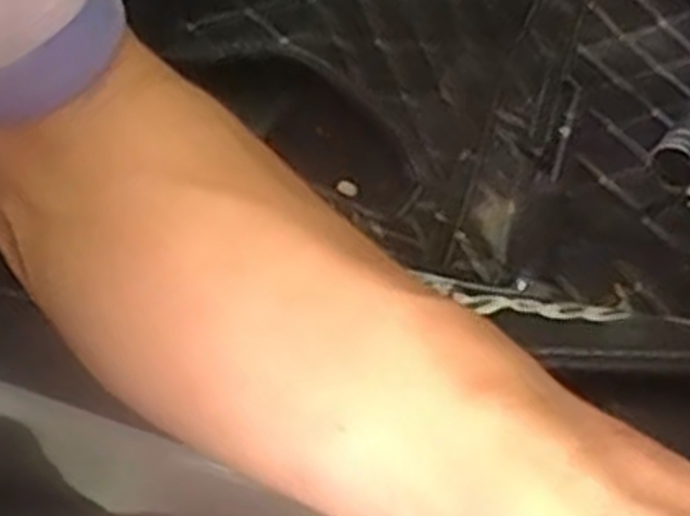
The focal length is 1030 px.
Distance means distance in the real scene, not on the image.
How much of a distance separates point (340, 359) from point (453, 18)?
0.433 m

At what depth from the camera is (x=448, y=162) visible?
0.564 meters

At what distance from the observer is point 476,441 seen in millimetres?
192

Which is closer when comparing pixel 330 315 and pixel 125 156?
pixel 330 315

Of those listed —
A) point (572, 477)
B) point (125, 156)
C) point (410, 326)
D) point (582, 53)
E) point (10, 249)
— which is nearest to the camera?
point (572, 477)

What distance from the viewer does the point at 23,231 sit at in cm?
32.2

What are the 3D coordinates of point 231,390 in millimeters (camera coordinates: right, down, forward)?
(-28, 33, 250)

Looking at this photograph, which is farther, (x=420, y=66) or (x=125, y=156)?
(x=420, y=66)

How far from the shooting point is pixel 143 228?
28.3 cm

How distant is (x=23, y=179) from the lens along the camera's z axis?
1.045 ft

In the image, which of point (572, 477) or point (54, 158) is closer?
point (572, 477)

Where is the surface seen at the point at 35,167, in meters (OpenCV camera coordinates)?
(-0.095, -0.028, 0.316)

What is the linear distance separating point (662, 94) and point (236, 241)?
0.455 m

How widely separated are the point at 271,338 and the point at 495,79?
41.1cm

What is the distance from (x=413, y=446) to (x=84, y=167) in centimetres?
14.9

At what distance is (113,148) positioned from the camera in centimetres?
30.1

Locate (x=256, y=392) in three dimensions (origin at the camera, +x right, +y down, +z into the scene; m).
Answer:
(-0.021, 0.032, 0.244)

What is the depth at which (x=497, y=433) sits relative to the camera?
0.188m

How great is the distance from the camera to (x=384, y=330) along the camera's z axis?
224mm

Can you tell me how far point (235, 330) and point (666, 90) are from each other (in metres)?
0.477

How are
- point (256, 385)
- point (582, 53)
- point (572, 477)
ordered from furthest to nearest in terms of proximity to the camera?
1. point (582, 53)
2. point (256, 385)
3. point (572, 477)

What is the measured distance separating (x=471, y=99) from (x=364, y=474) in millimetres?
415

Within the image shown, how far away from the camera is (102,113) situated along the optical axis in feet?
1.014
